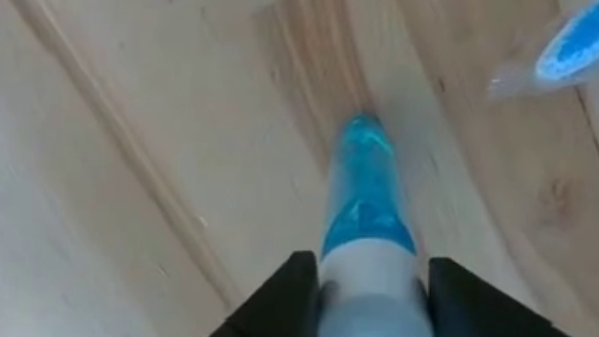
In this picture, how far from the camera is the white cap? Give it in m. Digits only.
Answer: 0.092
